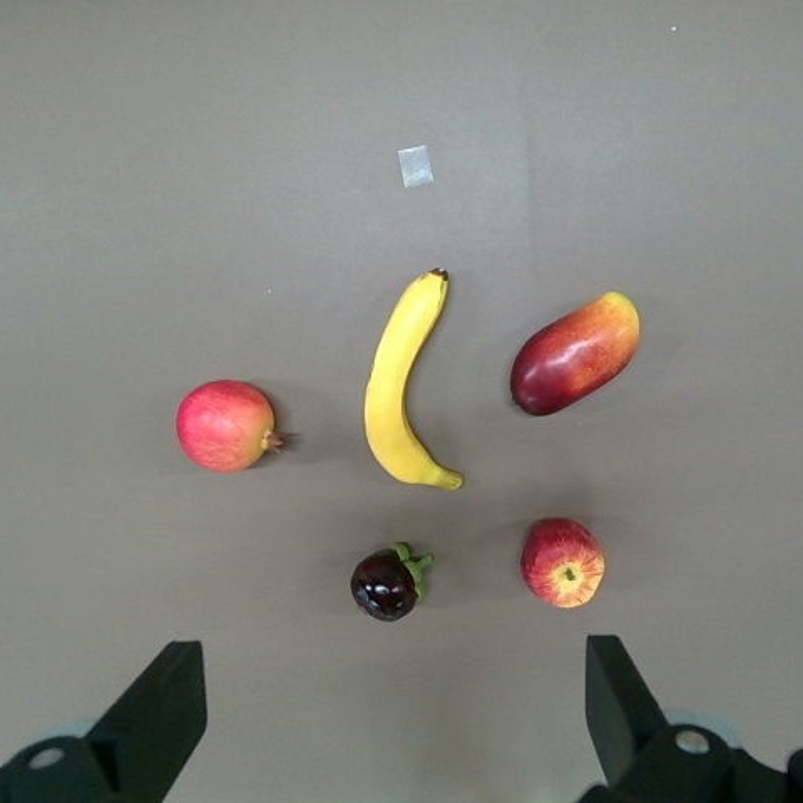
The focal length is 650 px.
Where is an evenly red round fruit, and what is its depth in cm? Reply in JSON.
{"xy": [226, 425], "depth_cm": 51.5}
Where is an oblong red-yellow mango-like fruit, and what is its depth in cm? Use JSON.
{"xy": [574, 353], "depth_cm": 50.0}
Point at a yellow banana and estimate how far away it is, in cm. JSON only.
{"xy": [398, 388], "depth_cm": 53.6}
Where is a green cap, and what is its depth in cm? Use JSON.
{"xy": [420, 567], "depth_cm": 58.3}
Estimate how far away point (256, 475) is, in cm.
59.3
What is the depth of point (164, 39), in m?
0.521
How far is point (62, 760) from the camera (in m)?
0.103
